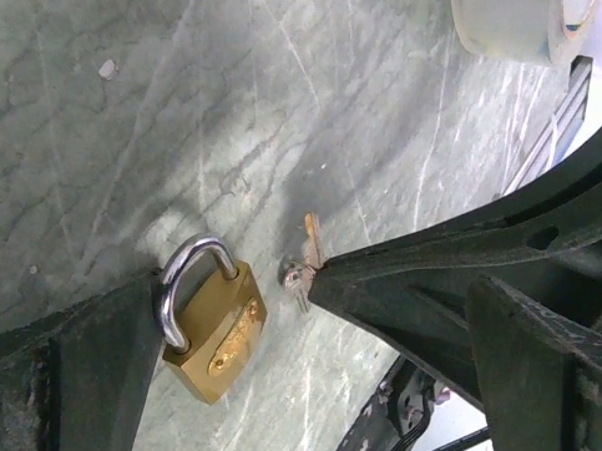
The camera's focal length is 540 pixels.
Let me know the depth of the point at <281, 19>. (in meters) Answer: 0.160 meters.
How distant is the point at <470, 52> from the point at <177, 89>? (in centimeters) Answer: 18.7 centimeters.
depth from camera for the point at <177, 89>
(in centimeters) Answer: 13.9 centimeters.
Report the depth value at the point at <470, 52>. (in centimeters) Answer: 27.2 centimeters.
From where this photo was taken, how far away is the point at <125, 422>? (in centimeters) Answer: 12.5 centimeters.
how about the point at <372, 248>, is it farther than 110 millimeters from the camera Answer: Yes.
